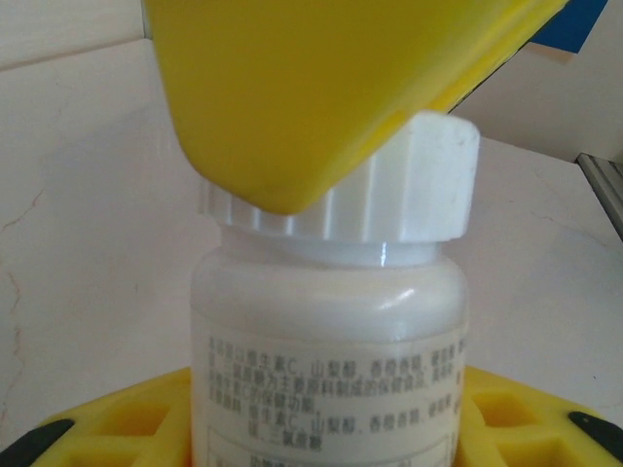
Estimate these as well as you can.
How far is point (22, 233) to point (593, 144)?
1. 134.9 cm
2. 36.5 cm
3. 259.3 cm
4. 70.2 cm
4. 70.2 cm
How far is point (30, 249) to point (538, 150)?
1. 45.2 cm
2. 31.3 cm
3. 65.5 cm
3. 65.5 cm
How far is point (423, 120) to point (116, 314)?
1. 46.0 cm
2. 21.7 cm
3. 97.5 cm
2. 21.7 cm
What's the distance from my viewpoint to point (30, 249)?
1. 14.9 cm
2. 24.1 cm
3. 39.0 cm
2. 24.1 cm
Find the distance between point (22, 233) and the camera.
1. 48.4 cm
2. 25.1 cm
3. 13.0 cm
2. 25.1 cm
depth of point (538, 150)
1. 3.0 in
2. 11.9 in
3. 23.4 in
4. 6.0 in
3. 23.4 in
